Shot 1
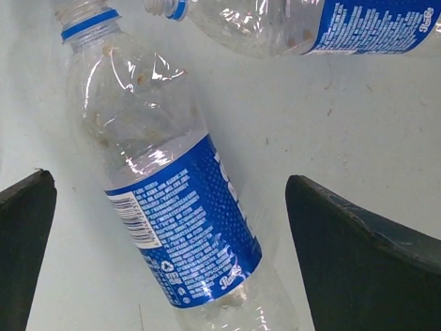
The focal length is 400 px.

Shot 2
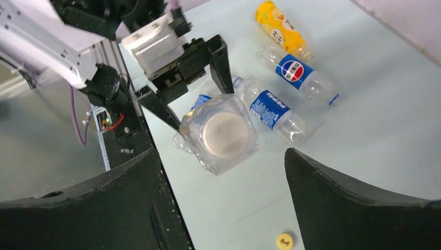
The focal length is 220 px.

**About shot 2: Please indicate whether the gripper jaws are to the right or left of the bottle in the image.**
left

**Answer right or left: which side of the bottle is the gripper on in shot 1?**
right

